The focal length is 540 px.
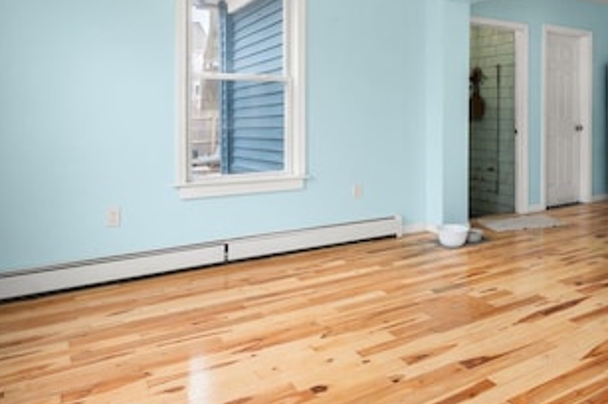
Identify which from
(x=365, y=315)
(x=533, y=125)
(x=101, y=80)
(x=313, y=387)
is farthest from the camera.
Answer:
(x=533, y=125)

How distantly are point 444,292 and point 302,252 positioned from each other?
1.41m

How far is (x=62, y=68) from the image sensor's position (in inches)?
144

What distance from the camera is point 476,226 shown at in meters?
5.13

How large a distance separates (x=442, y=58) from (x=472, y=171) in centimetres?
223

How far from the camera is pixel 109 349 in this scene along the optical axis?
2.95 meters

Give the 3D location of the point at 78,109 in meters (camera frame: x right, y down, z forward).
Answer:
(-1.37, -0.61, 3.72)

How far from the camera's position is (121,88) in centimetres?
380

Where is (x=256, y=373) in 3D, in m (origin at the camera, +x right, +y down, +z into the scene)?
(-0.17, 0.73, 2.57)

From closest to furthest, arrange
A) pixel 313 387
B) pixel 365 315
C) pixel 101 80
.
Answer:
1. pixel 313 387
2. pixel 365 315
3. pixel 101 80

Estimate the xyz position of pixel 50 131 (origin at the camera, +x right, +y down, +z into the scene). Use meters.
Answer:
(-1.50, -0.46, 3.68)

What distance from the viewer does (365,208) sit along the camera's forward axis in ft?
15.4

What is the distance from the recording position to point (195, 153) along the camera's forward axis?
13.6ft

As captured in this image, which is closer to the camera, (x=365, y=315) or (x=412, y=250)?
(x=365, y=315)

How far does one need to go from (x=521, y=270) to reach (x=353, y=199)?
1.55m

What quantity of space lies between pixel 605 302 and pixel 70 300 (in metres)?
3.19

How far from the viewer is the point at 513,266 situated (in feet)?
12.5

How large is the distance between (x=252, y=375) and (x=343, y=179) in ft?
7.57

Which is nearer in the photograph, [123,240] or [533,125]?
[123,240]

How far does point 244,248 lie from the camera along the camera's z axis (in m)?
4.26

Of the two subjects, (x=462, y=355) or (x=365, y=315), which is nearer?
(x=462, y=355)

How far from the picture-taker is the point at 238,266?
419 cm

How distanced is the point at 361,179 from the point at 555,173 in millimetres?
2753
